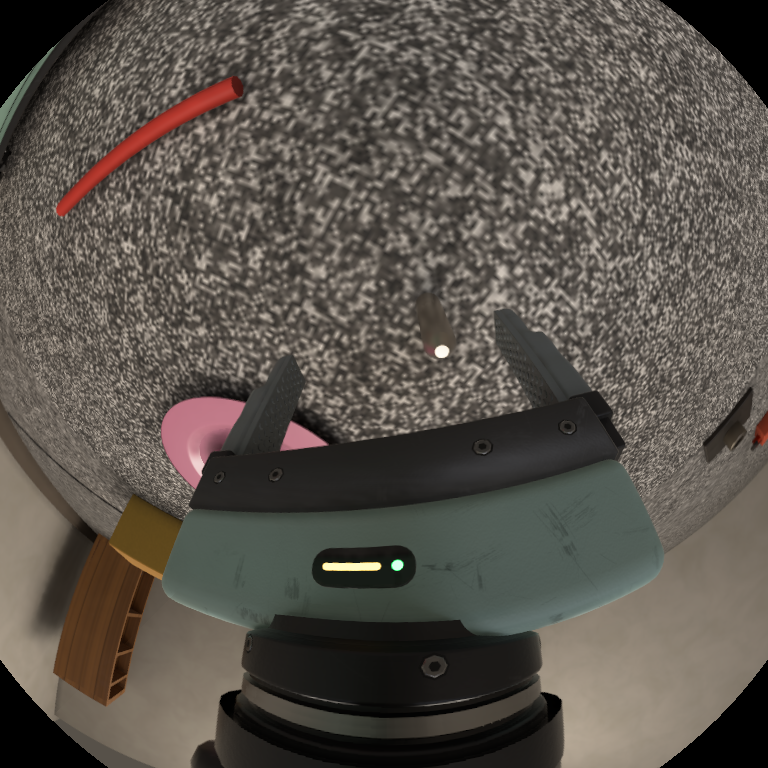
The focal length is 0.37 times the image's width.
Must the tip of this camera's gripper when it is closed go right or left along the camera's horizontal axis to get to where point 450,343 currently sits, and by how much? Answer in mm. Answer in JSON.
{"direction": "right", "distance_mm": 33}

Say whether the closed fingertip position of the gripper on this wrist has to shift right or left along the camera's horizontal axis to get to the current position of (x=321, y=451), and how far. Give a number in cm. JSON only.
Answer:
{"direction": "left", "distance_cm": 2.1}

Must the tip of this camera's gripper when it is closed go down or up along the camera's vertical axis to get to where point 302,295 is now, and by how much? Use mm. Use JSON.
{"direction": "up", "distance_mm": 51}

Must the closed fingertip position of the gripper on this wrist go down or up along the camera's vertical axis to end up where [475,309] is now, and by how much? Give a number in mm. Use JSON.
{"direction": "up", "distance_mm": 40}

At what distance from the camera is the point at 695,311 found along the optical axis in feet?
0.61

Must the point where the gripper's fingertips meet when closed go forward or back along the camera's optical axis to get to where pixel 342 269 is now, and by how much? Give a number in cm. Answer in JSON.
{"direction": "forward", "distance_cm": 5.0}

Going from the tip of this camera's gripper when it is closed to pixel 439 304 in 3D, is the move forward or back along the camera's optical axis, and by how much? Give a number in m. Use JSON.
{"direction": "forward", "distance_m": 0.043}

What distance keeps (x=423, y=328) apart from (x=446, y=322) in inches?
0.58

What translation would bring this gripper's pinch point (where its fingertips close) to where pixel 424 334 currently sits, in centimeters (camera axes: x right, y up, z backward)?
(1.9, 0.9, -1.3)

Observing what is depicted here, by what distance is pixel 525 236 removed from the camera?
178mm

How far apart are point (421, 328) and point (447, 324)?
0.02 m

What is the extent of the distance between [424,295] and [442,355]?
7.1cm

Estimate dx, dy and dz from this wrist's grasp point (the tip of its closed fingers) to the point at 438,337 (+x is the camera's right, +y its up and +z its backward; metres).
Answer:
(0.026, 0.006, -0.005)

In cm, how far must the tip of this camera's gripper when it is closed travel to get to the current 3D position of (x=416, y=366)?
10.3

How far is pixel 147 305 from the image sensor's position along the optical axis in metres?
0.21

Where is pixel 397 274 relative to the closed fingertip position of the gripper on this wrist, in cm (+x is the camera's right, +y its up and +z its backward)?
(0.5, 6.2, -5.2)

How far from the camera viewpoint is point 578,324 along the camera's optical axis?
0.22m

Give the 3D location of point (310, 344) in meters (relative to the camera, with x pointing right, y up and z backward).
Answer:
(-0.064, 0.034, -0.241)

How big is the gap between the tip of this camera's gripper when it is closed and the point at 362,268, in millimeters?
86

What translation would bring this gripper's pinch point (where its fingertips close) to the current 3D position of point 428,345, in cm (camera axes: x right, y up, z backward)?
(2.0, 0.2, -0.8)
